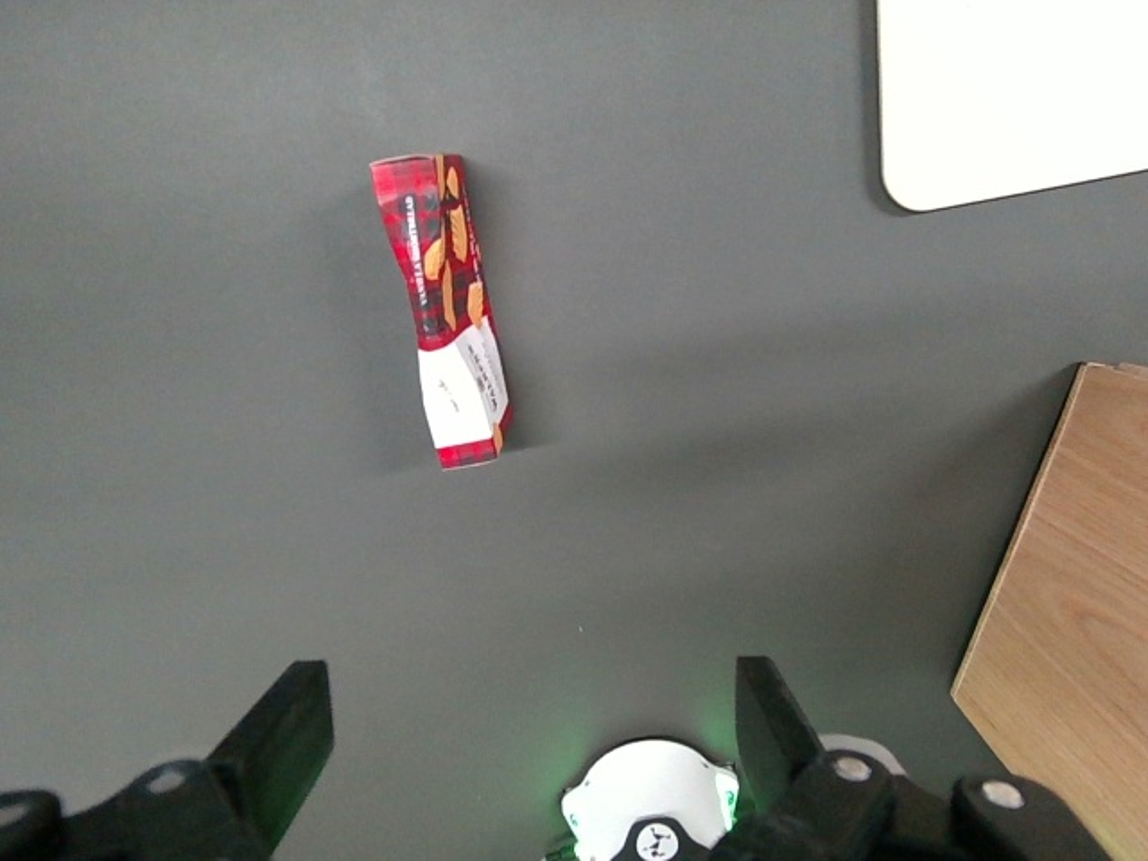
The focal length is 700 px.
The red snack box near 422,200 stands 0.10 meters high.
